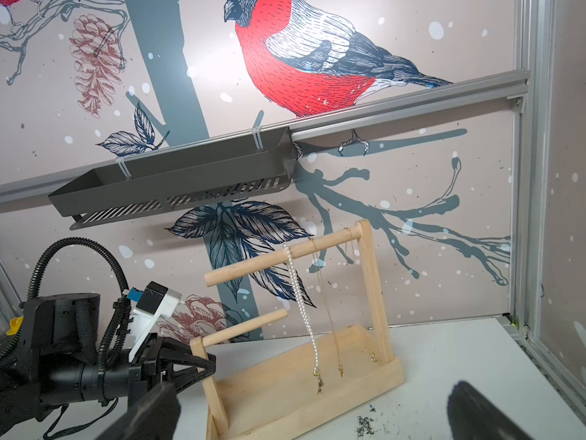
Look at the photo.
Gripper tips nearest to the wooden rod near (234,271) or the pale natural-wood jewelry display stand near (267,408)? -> The wooden rod
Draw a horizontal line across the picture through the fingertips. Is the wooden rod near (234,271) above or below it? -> Above
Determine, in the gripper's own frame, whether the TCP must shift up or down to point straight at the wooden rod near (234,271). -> Down
